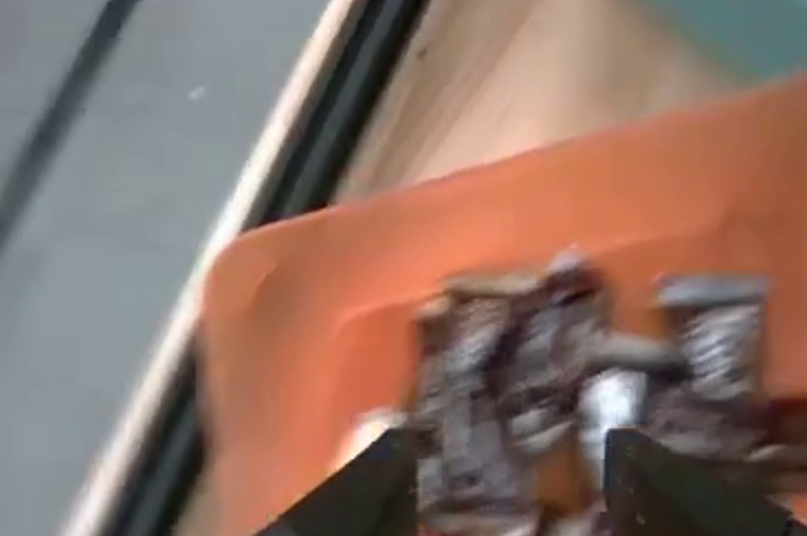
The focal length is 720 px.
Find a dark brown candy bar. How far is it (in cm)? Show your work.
Position in the image: (713, 304)
Edges: (673, 337), (761, 337)
Size in the image = 761 - 673 = 88 px
Actual size ~ 2.5 cm
Distance = focal length * actual size / size in the image = 720 * 2.5 / 88 = 20.5 cm
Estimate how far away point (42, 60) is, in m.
1.489
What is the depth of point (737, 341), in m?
0.213
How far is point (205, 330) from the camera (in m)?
0.192
